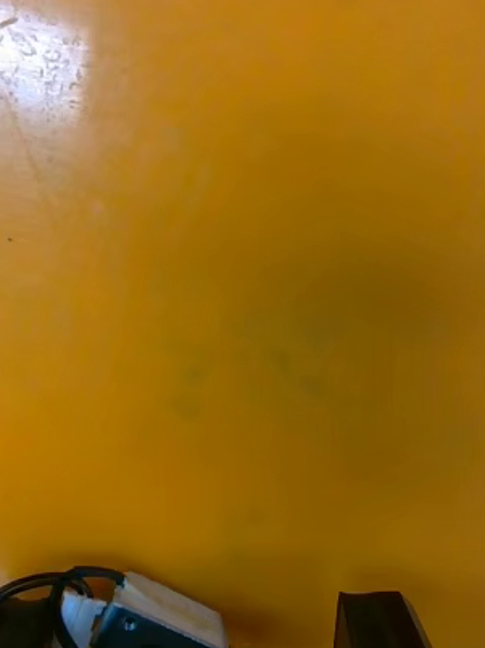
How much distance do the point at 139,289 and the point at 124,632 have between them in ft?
0.178

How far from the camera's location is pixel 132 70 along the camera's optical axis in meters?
0.092

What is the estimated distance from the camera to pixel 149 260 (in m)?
0.098

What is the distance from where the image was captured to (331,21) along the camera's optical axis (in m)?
0.095

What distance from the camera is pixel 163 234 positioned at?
97 millimetres

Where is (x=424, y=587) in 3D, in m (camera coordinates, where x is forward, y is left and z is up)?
(0.115, -0.032, -0.047)

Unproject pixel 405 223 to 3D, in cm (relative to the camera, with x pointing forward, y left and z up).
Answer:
(10.2, -2.6, 1.6)

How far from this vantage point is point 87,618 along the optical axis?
10.3cm

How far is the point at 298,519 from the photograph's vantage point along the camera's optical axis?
109 mm

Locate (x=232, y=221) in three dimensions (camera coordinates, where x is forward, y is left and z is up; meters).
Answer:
(0.098, 0.002, 0.016)

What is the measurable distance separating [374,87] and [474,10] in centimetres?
1.9

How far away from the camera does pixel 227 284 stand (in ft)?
0.329

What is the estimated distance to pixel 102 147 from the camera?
9.4 centimetres

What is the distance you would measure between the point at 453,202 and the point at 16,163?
0.224 feet

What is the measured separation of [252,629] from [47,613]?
0.120 ft

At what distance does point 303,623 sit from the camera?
0.372ft

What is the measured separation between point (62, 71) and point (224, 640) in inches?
3.67

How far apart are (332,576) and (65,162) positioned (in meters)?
0.083

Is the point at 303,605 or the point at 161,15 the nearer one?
the point at 161,15
